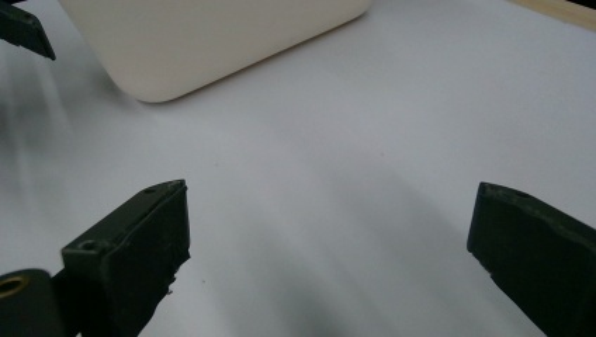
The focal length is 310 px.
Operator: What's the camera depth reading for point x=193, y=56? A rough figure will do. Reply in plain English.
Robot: The camera depth at point x=193, y=56 is 21cm.
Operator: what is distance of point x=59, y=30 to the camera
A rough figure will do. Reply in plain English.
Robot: From where the picture was taken, point x=59, y=30 is about 31cm away.
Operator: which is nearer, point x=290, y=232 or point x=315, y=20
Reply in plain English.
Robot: Of point x=290, y=232 and point x=315, y=20, the one in front from the camera's view is point x=290, y=232.
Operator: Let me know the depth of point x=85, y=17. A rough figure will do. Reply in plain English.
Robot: The distance between the lens and point x=85, y=17 is 17cm.
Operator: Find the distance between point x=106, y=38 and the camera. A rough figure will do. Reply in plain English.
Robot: In this image, the depth of point x=106, y=38 is roughly 18cm.
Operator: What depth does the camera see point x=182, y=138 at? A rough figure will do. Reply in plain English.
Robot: Point x=182, y=138 lies at roughly 21cm from the camera.
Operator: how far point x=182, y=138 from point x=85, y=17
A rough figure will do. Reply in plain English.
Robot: Point x=182, y=138 and point x=85, y=17 sit about 9cm from each other.
